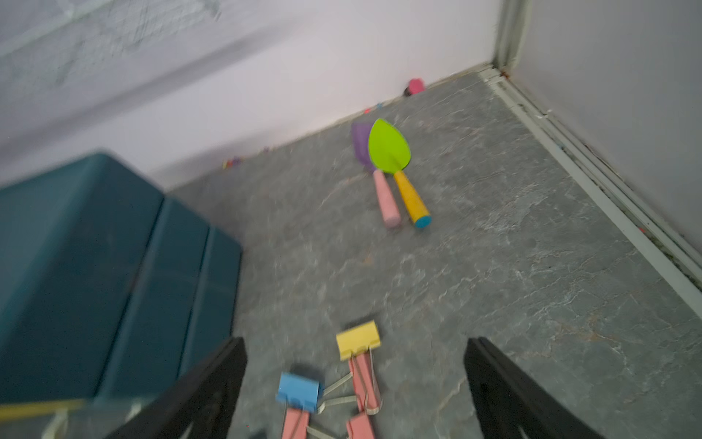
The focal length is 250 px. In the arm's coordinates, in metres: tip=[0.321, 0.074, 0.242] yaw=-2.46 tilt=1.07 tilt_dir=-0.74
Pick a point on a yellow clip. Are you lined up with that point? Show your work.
Yellow clip: pixel (357, 340)
Where the gripper would land if lowered vertically: (406, 379)
Error right in the image ≈ -0.053 m
Error up in the image ≈ 0.036 m
Image right, in the arm's axes = (cos(yaw), sin(yaw)) = (cos(-2.46), sin(-2.46)) = (-0.777, -0.630)
Image up, in the arm's axes = (-sin(yaw), cos(yaw)) = (0.630, -0.777)
Move = error right × image right + error up × image up = -0.053 × (-0.777, -0.630) + 0.036 × (0.630, -0.777) = (0.064, 0.005) m
Target = tip + move = (0.321, 0.074) + (0.064, 0.005) = (0.385, 0.079) m
Distance to move = √(0.064² + 0.005²) = 0.064 m
Lined up (within 0.02 m)? 0.064 ≥ 0.02, so no
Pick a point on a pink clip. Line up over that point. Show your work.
Pink clip: pixel (296, 424)
Where the gripper would land if lowered vertically: (406, 379)
Error right in the image ≈ -0.122 m
Error up in the image ≈ -0.040 m
Image right, in the arm's axes = (cos(yaw), sin(yaw)) = (cos(-2.46), sin(-2.46)) = (-0.777, -0.630)
Image up, in the arm's axes = (-sin(yaw), cos(yaw)) = (0.630, -0.777)
Move = error right × image right + error up × image up = -0.122 × (-0.777, -0.630) + (-0.040) × (0.630, -0.777) = (0.070, 0.108) m
Target = tip + move = (0.321, 0.074) + (0.070, 0.108) = (0.391, 0.182) m
Distance to move = √(0.070² + 0.108²) = 0.129 m
Lined up before moving (within 0.02 m)? 0.129 ≥ 0.02, so no
